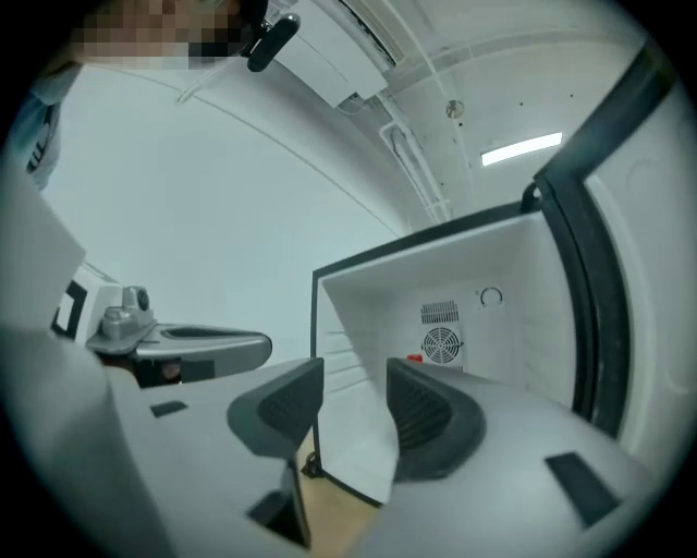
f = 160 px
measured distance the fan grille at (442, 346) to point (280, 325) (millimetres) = 590
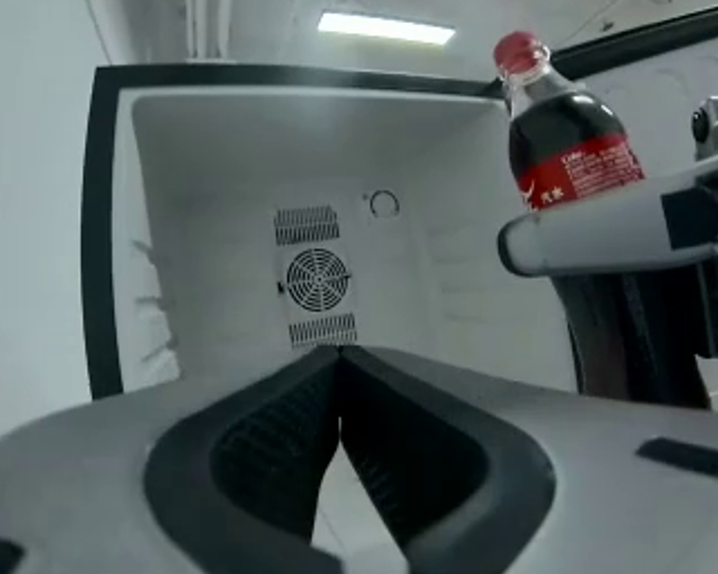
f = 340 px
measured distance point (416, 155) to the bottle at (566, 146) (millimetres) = 319
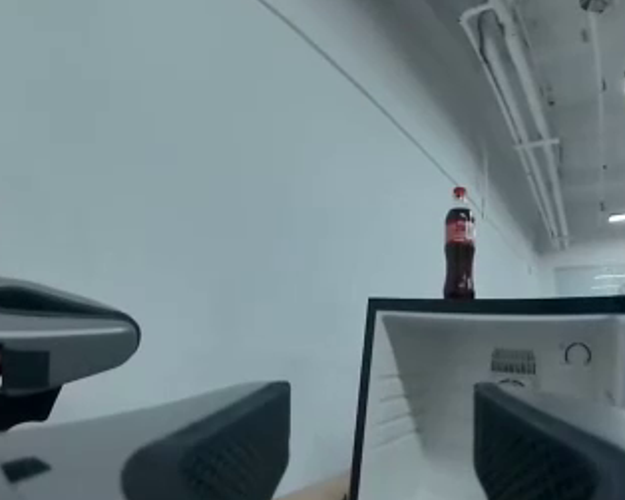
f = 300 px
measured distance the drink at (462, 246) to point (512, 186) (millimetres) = 3606
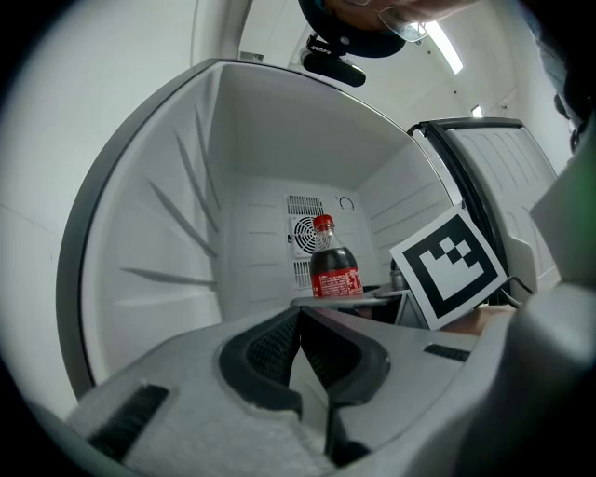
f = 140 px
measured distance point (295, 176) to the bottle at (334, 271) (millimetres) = 237
